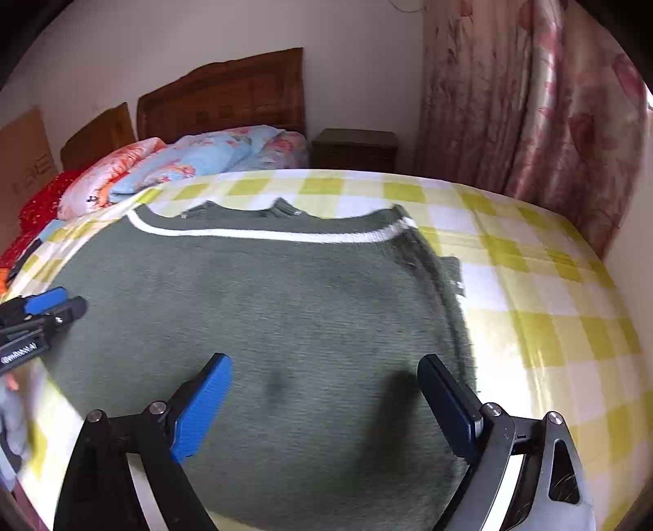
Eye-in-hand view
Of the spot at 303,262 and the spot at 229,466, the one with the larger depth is the spot at 303,262.
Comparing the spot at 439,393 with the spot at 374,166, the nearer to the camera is the spot at 439,393.
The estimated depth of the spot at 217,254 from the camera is 205mm.
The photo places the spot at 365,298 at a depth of 168mm.
